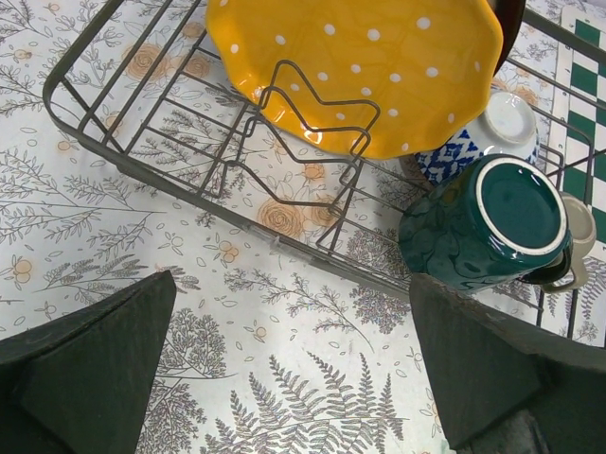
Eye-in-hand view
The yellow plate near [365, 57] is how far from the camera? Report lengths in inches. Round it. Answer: The yellow plate near [365, 57] sits about 11 inches away.
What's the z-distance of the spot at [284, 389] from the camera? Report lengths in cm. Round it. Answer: I'd say 30 centimeters.
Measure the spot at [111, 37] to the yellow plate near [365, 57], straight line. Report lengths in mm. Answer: Close to 229 millimeters.
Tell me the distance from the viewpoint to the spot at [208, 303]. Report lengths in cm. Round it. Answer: Approximately 30 centimeters.
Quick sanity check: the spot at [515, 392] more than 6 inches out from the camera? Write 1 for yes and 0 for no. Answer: 0
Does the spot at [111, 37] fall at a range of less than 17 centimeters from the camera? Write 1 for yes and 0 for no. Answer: 0
